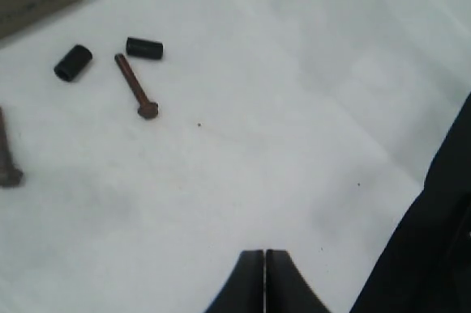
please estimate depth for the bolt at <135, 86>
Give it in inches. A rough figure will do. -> Roughly 15 in.
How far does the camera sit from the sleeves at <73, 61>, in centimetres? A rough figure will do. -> It's about 36 cm away.
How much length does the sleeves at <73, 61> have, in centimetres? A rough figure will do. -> Approximately 4 cm.
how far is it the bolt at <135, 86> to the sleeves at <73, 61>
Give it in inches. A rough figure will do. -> The distance is about 2 in.
